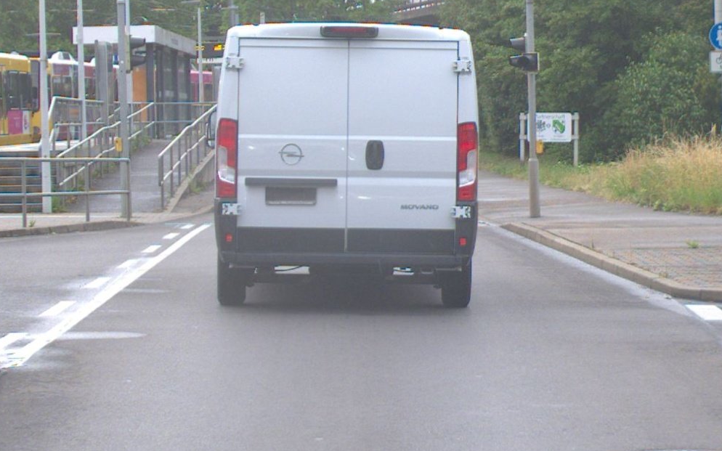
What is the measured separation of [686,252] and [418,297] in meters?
5.72

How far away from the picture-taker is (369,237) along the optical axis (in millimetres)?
18393

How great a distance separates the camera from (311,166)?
18322mm

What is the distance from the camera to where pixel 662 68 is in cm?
5441

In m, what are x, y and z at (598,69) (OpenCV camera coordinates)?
(5.43, -3.53, 56.64)

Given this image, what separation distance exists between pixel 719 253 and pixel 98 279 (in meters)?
6.74

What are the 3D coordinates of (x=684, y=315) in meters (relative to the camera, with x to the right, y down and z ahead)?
(2.38, 0.66, 18.26)

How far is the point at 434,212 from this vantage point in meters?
18.3

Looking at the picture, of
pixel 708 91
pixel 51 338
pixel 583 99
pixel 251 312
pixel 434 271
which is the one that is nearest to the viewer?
pixel 51 338

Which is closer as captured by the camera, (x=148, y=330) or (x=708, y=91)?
(x=148, y=330)

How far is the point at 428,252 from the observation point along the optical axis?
60.0ft

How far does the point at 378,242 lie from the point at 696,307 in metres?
2.56

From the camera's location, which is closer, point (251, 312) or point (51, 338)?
point (51, 338)

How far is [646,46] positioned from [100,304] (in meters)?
41.1

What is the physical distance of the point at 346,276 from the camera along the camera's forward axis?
1893cm

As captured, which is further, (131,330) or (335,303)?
(335,303)

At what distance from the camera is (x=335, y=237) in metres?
18.4

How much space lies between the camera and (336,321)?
17.3 meters

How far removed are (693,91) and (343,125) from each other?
3575 centimetres

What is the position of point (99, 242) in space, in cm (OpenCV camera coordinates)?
(-280, 19, 2668)

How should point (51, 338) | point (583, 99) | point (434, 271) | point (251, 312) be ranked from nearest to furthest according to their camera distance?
point (51, 338) < point (251, 312) < point (434, 271) < point (583, 99)

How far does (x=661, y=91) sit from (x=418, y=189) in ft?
121

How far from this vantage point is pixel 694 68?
53.2 m
